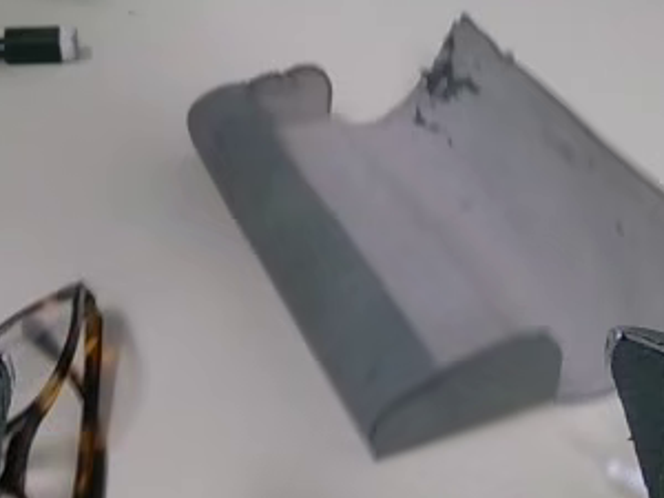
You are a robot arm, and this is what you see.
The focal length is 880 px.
**Question:** From the viewpoint of this shot, is the surface at [60, 496] under 40 cm away?
**Answer:** yes

**Question:** Report the depth value at the surface at [211, 195]. I need it in cm. Tell me briefly.
**Answer:** Depth: 30.2 cm.

**Question:** How far is the surface at [625, 279] from where the picture was taken in cm? Tell me briefly.
**Answer:** Approximately 26.8 cm.

**Question:** How far from the camera would you say the surface at [620, 206] is in cm? Answer in a sentence.
**Answer:** It's 26.9 cm away.

**Question:** Please estimate how far the surface at [631, 204] lies from the surface at [63, 286]. I need it in cm. Tell me briefly.
**Answer:** About 16.8 cm apart.

